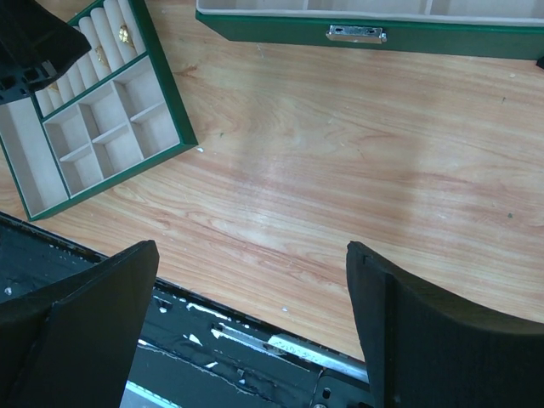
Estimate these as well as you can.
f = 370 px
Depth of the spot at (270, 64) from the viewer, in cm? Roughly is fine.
Somewhere near 30 centimeters.
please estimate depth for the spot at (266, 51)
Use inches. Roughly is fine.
It's roughly 12 inches from the lens.
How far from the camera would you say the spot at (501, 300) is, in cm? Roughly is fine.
It's about 27 centimeters away.
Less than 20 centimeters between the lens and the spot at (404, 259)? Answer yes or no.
No.
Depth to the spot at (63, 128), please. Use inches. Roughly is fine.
Estimated at 15 inches.
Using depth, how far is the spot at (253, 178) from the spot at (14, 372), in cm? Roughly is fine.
Close to 26 centimeters.
